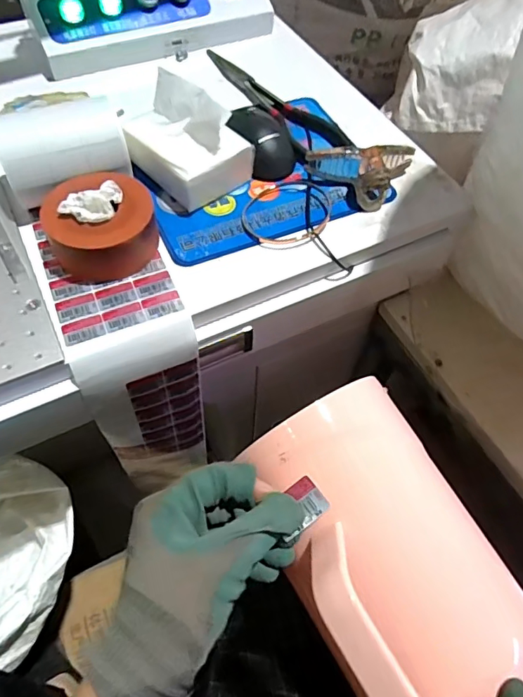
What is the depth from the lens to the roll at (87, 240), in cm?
44.6
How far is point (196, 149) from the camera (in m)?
0.455
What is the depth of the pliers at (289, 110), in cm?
60.1
